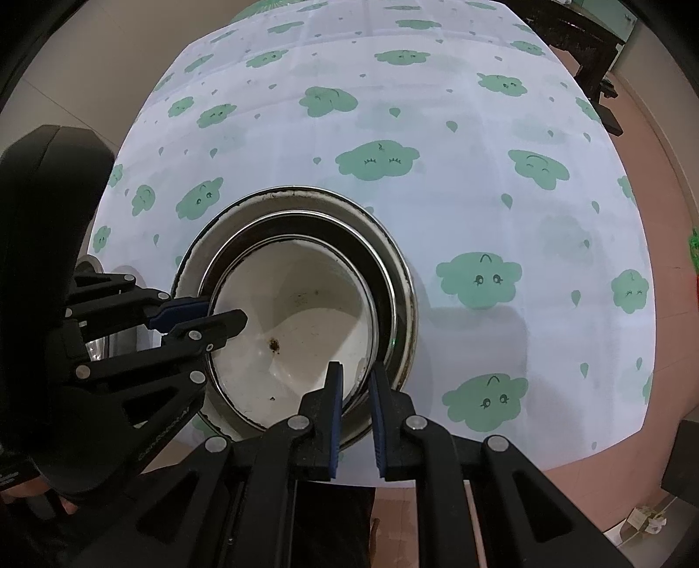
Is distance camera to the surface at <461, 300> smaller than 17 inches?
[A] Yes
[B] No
A
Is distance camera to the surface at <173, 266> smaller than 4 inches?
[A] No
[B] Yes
A
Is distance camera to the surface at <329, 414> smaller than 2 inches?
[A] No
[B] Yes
A
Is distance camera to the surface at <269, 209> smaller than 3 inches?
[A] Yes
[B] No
B
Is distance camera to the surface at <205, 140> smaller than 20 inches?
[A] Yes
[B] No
A
